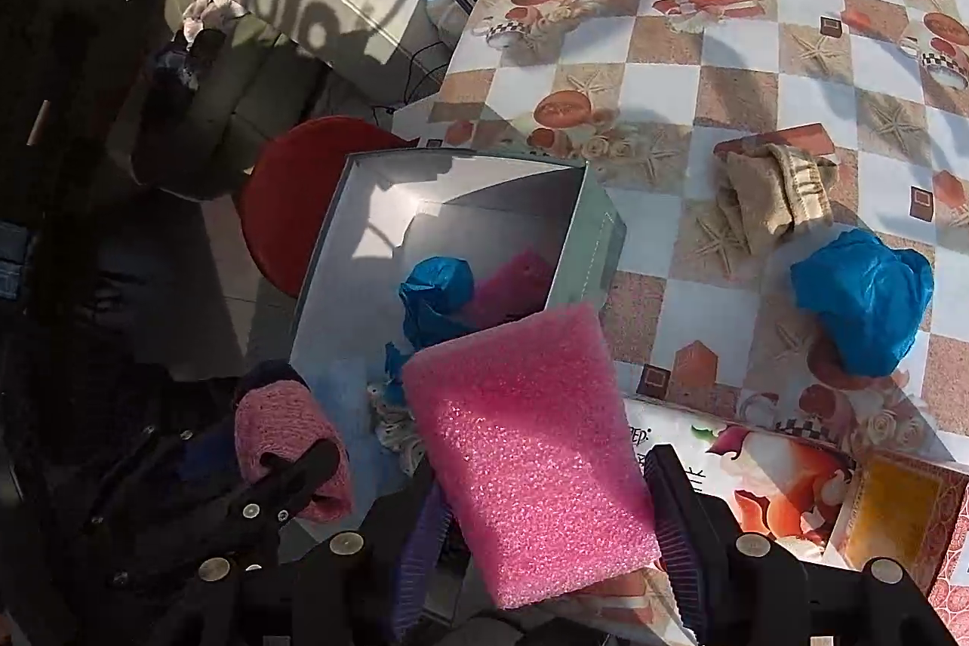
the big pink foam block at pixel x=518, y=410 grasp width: 4.5 centimetres
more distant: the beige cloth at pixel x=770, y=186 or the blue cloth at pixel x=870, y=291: the beige cloth
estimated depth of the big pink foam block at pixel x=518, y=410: 10.0 centimetres
